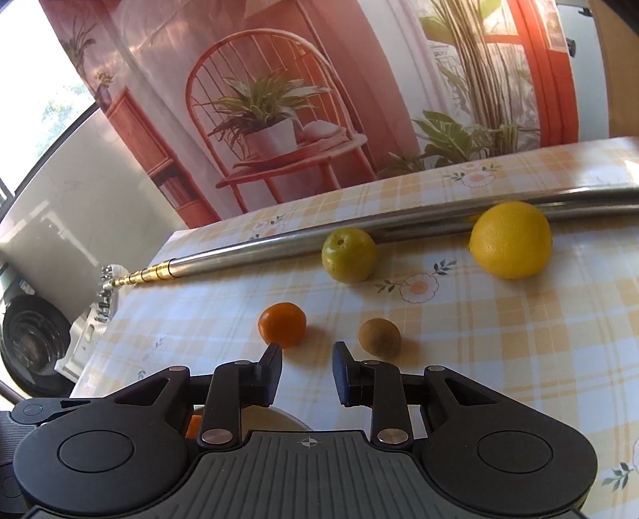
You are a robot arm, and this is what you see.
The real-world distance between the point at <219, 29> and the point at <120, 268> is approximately 616 millimetres.
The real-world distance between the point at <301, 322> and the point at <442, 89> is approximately 536 millimetres.
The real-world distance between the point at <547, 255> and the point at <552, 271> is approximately 28 millimetres.
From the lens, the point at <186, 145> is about 755 millimetres away.
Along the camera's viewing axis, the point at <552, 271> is 165 millimetres out.
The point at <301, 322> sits 235 millimetres from the camera.
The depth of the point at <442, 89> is 455 millimetres.
